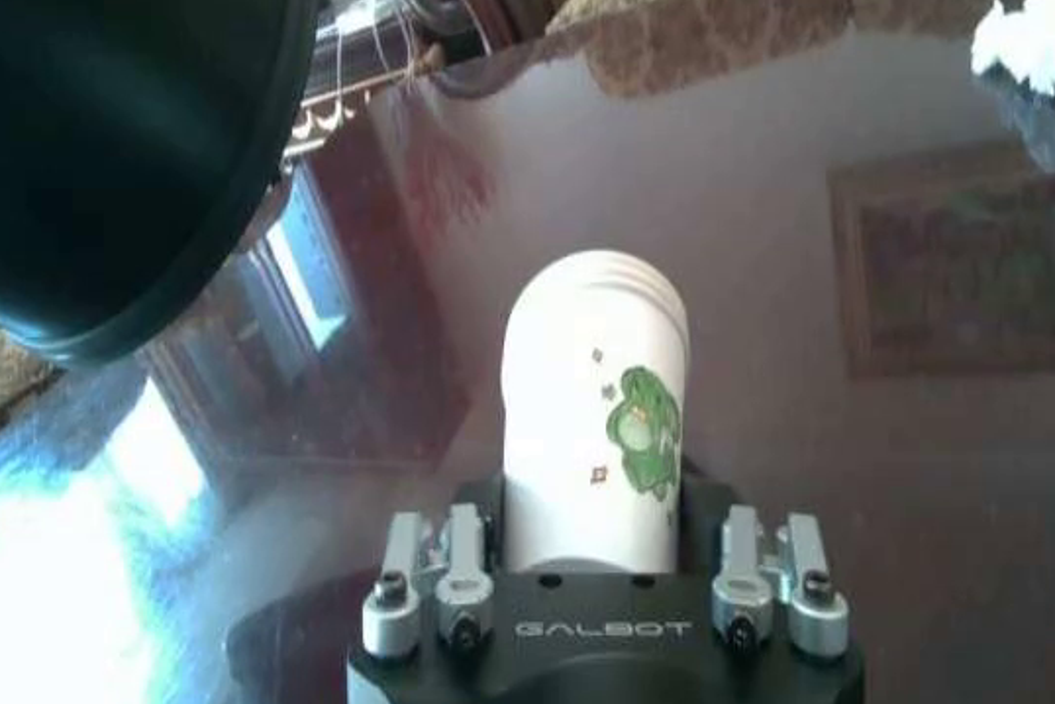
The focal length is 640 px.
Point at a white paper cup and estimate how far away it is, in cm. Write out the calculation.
Pixel: (589, 402)
Edge pixels: (505, 409), (683, 414)
Span in the image = sqrt((683 - 505)^2 + (414 - 409)^2) = 178 px
Real span: about 6.2 cm
Depth = focal length * real span / span in the image = 640 * 6.2 / 178 = 22.3 cm
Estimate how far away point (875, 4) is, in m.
0.594
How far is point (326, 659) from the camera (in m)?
0.287
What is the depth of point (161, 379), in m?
0.577
